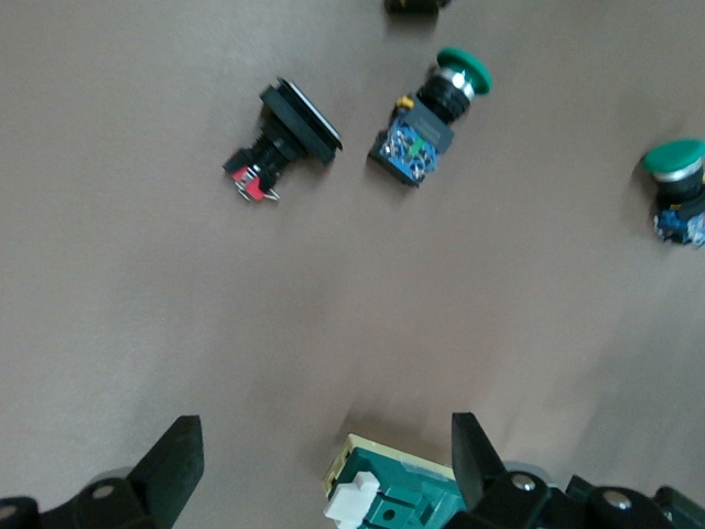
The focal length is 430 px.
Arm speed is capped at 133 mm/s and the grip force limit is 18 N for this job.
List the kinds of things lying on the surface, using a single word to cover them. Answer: Switches
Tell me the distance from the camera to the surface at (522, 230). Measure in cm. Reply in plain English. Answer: From the viewpoint of this photo, the surface at (522, 230) is 30.9 centimetres away.
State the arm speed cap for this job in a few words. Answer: 133 mm/s
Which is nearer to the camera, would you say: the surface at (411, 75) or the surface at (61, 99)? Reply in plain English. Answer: Of the surface at (411, 75) and the surface at (61, 99), nearest the camera position is the surface at (61, 99).
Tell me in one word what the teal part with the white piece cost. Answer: Unknown
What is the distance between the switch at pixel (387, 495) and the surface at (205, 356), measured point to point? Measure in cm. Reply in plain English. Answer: The distance from the switch at pixel (387, 495) to the surface at (205, 356) is 14.7 centimetres.
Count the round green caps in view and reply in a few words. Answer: Two green caps
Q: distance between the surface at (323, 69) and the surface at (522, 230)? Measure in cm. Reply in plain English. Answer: The surface at (323, 69) and the surface at (522, 230) are 17.7 centimetres apart.
